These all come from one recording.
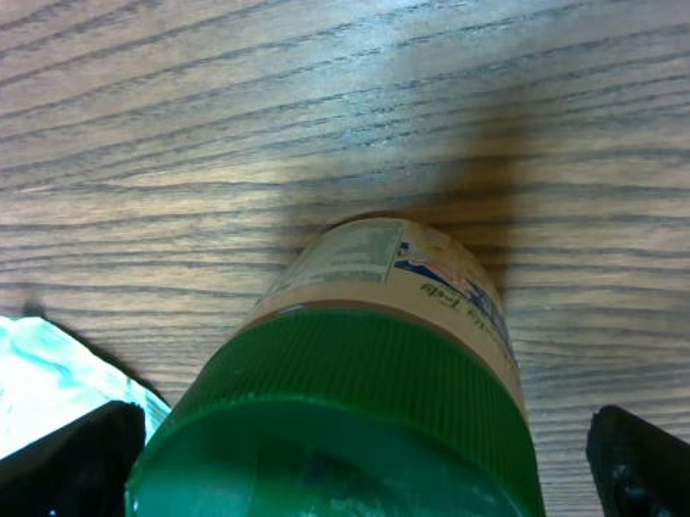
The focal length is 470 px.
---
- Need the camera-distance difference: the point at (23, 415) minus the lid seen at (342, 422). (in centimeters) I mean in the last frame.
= 10.3
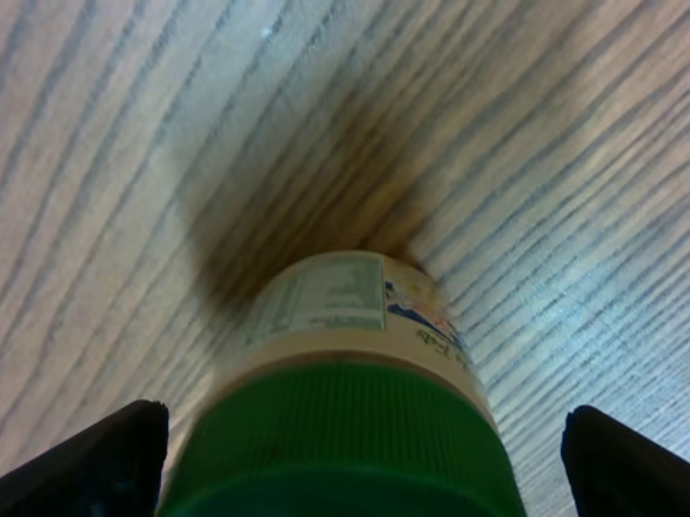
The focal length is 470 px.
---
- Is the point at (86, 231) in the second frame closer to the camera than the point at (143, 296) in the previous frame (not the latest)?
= Yes.
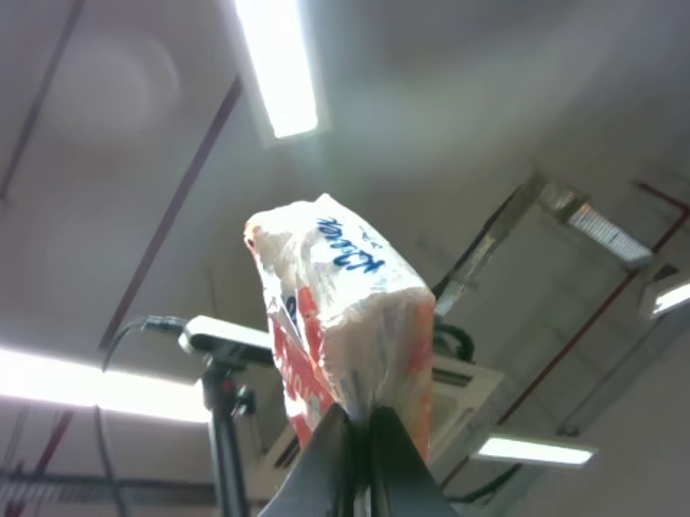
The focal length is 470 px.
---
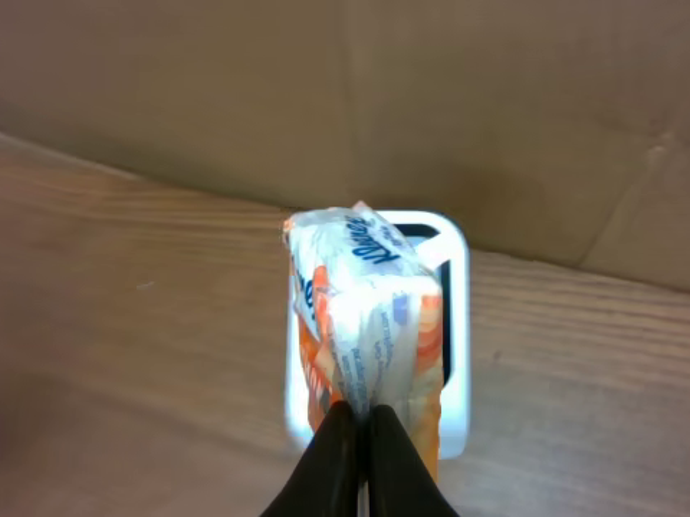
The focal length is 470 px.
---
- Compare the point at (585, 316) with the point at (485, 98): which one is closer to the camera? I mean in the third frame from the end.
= point at (485, 98)
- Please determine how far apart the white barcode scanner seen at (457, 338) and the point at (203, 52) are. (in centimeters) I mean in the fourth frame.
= 20.6
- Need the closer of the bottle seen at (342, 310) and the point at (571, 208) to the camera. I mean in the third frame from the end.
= bottle seen at (342, 310)
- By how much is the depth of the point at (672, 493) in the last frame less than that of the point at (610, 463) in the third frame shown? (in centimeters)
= 336.8
